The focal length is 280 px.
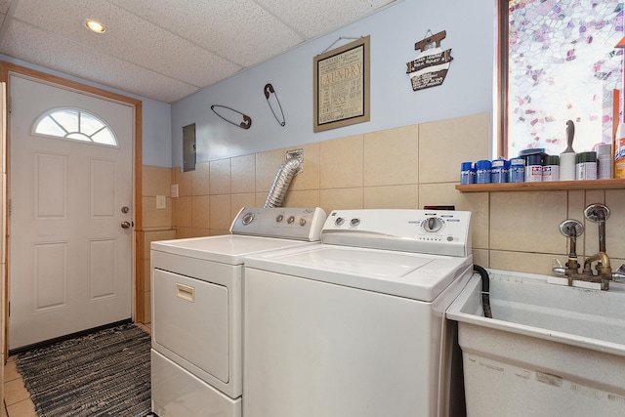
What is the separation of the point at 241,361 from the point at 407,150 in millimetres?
1254

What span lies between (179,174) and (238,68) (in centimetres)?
130

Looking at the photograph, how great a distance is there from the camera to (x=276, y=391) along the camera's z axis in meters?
0.99

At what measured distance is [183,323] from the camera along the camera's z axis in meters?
1.31

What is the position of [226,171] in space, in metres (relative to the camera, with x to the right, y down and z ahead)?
(-0.75, -0.32, 2.48)

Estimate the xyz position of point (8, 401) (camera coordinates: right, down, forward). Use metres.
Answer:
(-1.75, 1.11, 1.64)

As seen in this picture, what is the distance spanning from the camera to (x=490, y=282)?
120 centimetres

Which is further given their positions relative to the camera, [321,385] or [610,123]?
[610,123]

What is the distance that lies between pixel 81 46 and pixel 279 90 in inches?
54.7

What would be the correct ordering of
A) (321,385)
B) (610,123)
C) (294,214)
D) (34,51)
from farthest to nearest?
(34,51) → (294,214) → (610,123) → (321,385)

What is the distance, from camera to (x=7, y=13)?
64.6 inches

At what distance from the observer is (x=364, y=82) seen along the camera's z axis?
166 cm

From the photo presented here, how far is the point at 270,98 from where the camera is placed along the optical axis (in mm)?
2137

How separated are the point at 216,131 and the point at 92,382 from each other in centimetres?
204

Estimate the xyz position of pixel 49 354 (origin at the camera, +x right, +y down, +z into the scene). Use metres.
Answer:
(-1.98, 1.10, 2.15)

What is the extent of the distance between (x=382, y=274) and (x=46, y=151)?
285cm

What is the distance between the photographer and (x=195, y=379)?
1.25 m

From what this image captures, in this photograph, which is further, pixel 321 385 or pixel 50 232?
pixel 50 232

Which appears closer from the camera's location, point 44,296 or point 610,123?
point 610,123

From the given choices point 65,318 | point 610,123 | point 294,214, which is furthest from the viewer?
point 65,318

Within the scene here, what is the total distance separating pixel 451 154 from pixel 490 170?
230 mm

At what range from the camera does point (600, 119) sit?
1131mm

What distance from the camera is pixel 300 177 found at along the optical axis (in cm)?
197
